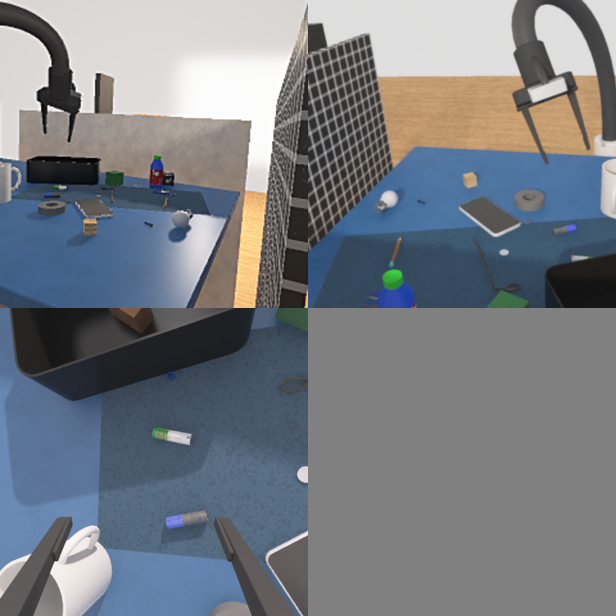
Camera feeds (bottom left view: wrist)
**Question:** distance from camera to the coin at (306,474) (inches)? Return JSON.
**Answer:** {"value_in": 11.4}

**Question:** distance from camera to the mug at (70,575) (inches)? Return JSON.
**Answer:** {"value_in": 10.0}

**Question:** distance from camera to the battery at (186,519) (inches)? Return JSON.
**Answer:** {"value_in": 12.0}

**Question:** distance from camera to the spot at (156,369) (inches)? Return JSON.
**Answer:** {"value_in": 12.8}

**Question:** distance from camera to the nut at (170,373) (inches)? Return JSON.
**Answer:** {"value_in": 13.3}

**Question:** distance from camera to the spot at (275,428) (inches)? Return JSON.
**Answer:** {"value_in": 11.9}

